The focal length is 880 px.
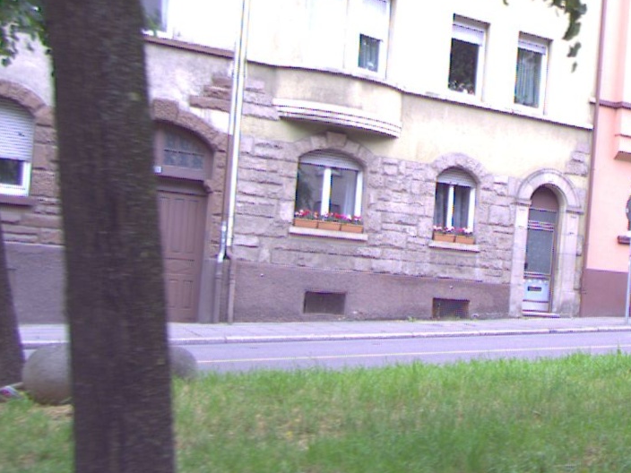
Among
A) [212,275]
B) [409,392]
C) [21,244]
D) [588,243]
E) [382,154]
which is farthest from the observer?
[588,243]

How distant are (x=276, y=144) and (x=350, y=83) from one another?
2.00 meters

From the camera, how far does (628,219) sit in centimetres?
2303

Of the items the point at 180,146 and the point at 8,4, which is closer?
the point at 8,4

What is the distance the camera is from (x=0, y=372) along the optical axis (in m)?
7.36

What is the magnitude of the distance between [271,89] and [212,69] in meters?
1.20

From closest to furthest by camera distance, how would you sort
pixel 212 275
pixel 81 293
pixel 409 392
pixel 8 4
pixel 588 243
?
pixel 81 293 < pixel 8 4 < pixel 409 392 < pixel 212 275 < pixel 588 243

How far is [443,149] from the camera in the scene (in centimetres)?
2020

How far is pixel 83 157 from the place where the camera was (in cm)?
288

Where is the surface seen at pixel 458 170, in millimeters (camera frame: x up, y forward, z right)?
(1506, 20633, 3384)

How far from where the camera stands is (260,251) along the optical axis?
18629 millimetres

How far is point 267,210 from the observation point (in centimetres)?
1872

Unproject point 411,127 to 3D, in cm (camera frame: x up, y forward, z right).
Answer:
(235, 1994, 219)

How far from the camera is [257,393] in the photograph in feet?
22.8

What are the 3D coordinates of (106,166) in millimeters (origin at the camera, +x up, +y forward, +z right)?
(206, 2915, -631)

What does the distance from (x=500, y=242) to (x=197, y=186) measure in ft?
23.5

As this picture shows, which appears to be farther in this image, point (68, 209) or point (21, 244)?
point (21, 244)

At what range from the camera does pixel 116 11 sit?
2.95 metres

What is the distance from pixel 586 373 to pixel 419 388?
177 cm

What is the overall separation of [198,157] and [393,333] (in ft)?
18.1

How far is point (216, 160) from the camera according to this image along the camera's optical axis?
1836cm

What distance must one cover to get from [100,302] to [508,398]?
14.5 ft
